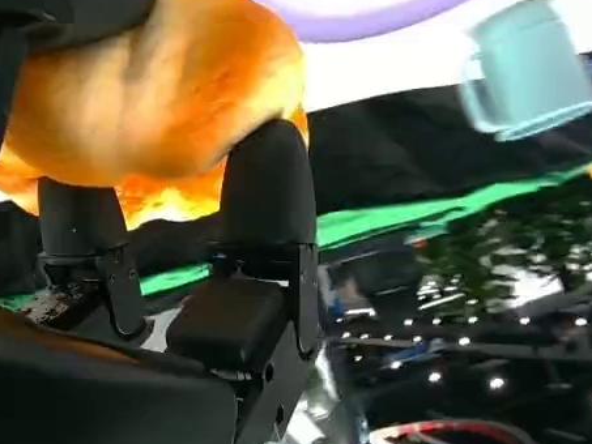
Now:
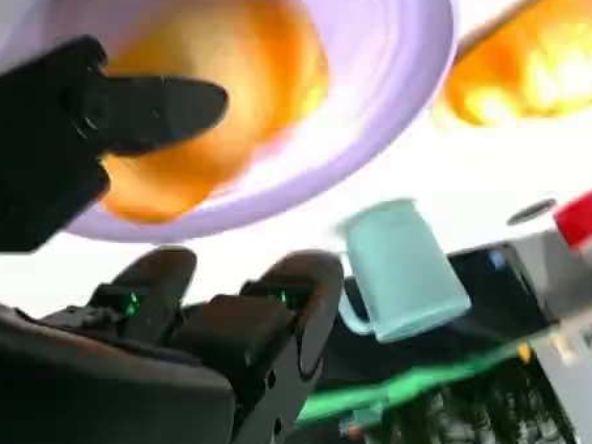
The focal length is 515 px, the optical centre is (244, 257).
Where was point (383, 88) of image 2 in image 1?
out of view
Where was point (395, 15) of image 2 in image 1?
out of view
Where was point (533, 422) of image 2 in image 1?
[586, 242]
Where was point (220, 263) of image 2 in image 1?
[352, 66]
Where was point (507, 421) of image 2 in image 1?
[560, 240]
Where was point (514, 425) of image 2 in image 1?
[566, 244]
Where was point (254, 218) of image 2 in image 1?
[416, 17]
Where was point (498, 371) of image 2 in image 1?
[559, 192]
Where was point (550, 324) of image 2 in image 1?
out of view
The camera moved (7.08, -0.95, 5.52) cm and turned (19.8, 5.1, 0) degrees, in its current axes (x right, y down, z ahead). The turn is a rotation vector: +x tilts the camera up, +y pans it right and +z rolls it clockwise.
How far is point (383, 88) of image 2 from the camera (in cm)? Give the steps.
In image 1: out of view, so can't triangulate
Estimated depth ≈ 24.7 cm
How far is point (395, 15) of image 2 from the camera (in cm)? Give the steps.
In image 1: out of view, so can't triangulate
Estimated depth ≈ 20.8 cm
